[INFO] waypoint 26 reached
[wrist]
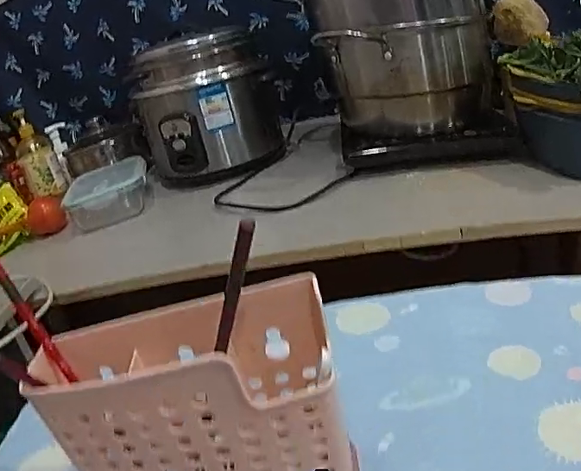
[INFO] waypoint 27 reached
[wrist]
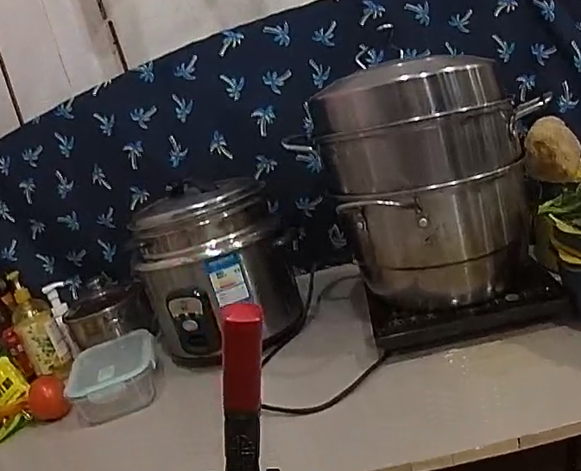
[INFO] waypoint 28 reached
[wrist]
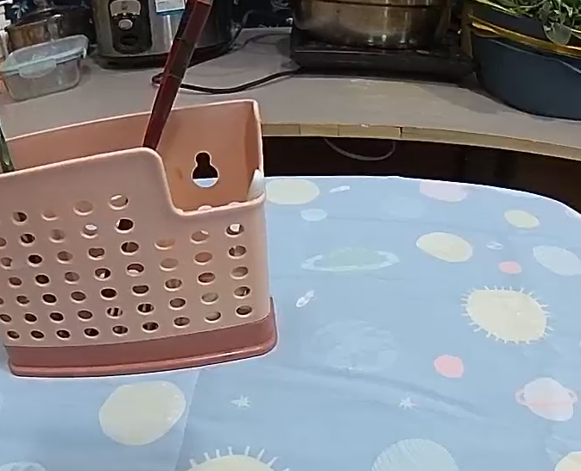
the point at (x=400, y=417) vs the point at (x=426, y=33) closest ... The point at (x=400, y=417).
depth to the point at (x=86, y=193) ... 261 mm.
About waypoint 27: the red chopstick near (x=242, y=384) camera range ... 93 mm.
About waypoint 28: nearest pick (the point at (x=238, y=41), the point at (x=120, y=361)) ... The point at (x=120, y=361).
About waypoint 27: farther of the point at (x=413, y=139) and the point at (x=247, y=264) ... The point at (x=247, y=264).
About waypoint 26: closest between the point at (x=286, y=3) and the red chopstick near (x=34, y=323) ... The red chopstick near (x=34, y=323).
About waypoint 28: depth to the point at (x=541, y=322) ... 358 mm.
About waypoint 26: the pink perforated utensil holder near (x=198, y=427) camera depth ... 289 mm.
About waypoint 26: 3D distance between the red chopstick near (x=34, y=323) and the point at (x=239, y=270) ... 174 mm.
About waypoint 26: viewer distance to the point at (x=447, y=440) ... 359 mm.
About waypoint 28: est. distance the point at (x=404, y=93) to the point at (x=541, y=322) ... 461 mm.
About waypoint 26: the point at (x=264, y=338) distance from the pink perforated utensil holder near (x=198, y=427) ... 76 mm.
